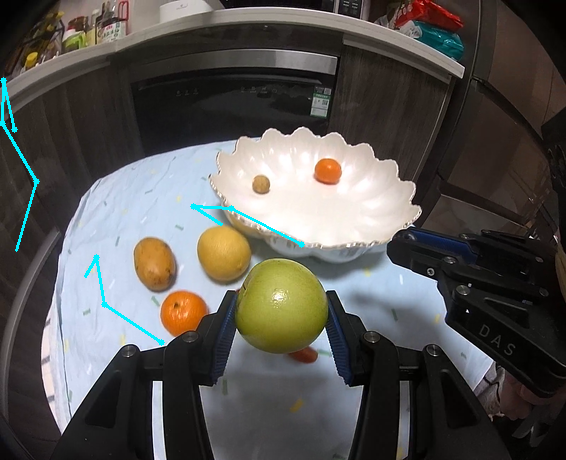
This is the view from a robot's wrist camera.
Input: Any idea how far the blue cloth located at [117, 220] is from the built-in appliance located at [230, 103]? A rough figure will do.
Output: 42cm
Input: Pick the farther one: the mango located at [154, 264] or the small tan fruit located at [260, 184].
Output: the small tan fruit
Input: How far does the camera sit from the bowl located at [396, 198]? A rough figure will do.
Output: 29cm
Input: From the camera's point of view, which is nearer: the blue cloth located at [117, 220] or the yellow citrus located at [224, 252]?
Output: the yellow citrus
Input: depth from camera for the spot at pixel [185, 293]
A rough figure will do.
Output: 18cm
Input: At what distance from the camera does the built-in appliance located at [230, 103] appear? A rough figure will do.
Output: 49cm
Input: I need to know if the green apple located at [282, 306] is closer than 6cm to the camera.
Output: no
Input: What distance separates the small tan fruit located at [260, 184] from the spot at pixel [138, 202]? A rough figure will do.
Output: 21cm
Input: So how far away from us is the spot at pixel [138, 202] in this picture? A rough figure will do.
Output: 30cm
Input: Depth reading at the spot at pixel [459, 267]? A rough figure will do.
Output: 8cm
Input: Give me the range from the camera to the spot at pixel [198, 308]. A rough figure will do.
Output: 18cm
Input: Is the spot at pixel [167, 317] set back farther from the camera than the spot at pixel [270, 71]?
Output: no
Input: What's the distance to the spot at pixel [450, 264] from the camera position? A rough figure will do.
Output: 9cm
